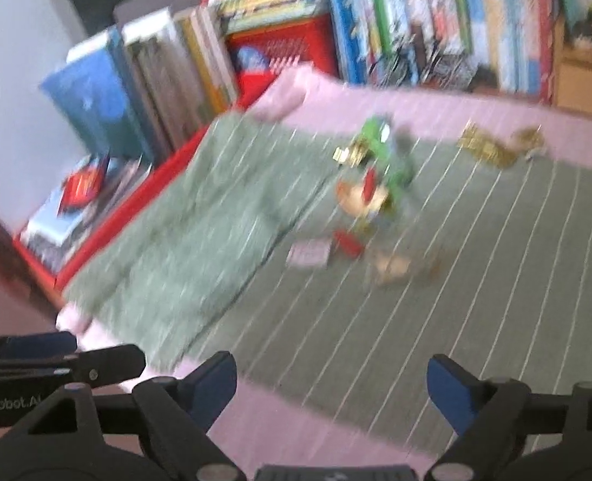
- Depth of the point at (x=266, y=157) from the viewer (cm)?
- 56.0 cm
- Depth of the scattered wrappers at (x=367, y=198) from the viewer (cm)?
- 43.4 cm
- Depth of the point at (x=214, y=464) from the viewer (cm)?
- 5.9 cm
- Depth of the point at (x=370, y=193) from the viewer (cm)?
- 43.4 cm
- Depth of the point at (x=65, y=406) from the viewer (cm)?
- 7.6 cm
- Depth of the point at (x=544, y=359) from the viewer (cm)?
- 25.8 cm
